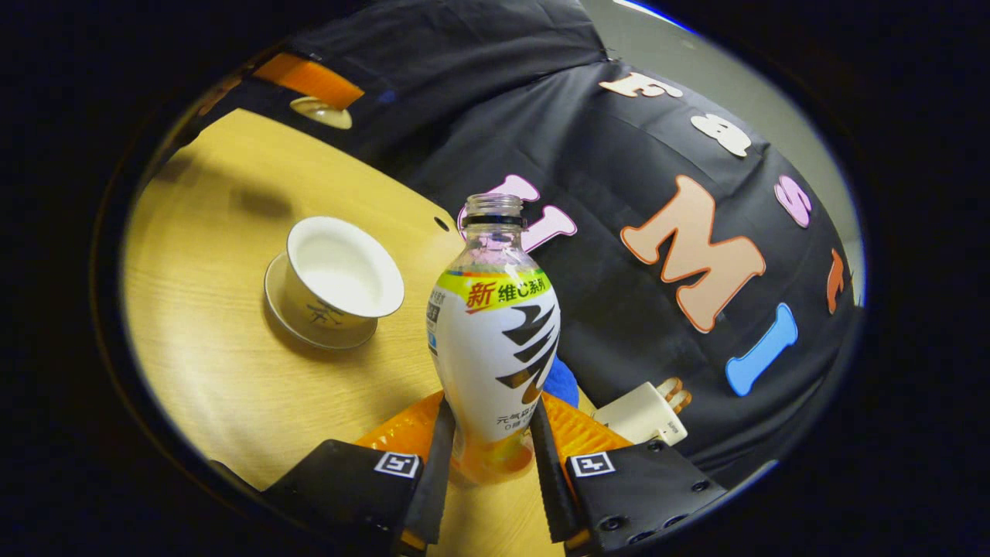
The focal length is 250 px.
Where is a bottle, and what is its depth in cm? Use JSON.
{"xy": [493, 312], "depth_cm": 8.7}
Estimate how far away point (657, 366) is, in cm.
48.8
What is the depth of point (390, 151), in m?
0.700
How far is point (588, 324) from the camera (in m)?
0.599
